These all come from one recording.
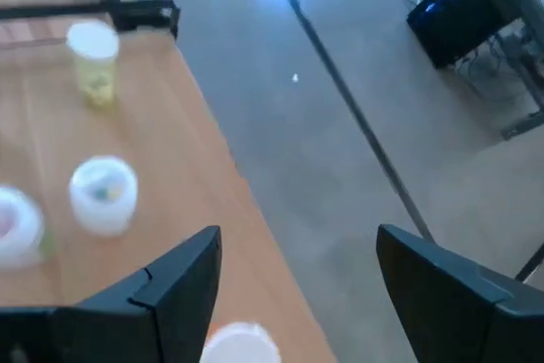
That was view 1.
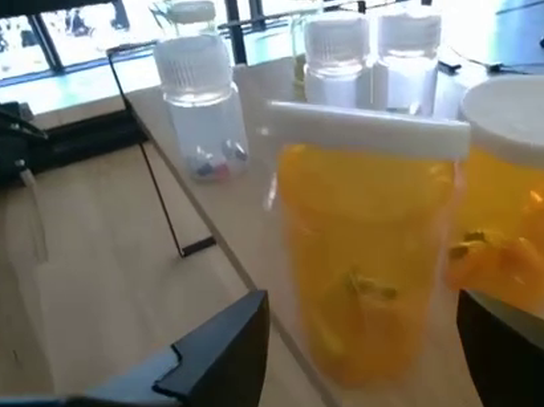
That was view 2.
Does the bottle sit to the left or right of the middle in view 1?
Left
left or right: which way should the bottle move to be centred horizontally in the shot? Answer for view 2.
Left
